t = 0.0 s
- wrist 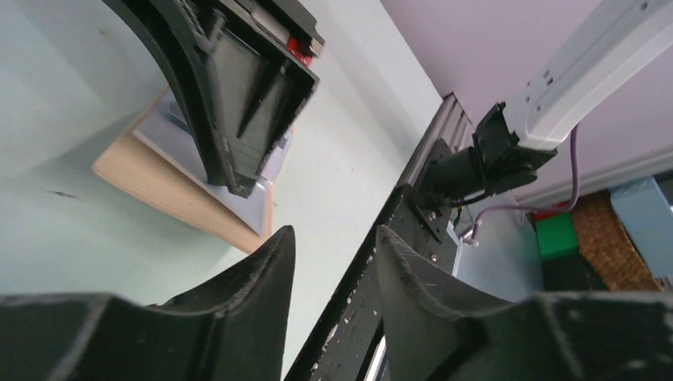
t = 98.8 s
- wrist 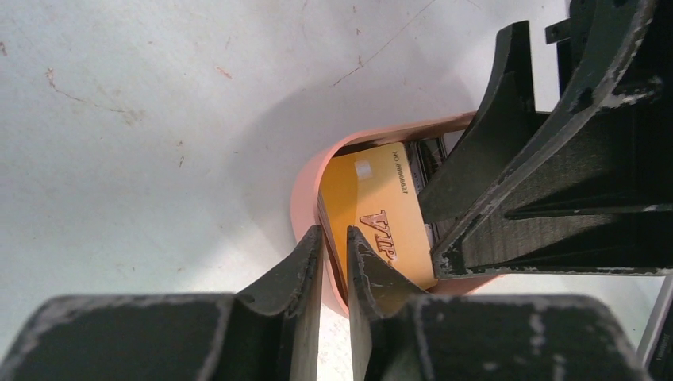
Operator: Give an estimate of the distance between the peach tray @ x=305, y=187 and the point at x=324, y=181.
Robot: Approx. 1.3 cm
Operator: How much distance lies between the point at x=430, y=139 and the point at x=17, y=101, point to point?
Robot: Approx. 20.9 cm
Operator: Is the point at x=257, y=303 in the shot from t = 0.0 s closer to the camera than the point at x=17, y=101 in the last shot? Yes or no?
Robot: Yes
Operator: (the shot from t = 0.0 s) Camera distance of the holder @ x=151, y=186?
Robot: Approx. 17.7 cm
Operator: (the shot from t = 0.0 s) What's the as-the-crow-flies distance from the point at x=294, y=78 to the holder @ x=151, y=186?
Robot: Approx. 9.6 cm
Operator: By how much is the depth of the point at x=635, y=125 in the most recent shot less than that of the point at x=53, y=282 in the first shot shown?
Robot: 4.5 cm
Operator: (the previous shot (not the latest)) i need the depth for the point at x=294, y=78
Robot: Approx. 19.2 cm
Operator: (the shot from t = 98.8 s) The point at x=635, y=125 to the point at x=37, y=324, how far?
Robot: Approx. 15.7 cm
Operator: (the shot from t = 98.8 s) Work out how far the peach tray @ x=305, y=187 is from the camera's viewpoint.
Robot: Approx. 17.1 cm
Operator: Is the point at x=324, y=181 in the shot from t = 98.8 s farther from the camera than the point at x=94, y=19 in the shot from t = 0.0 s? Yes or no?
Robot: No
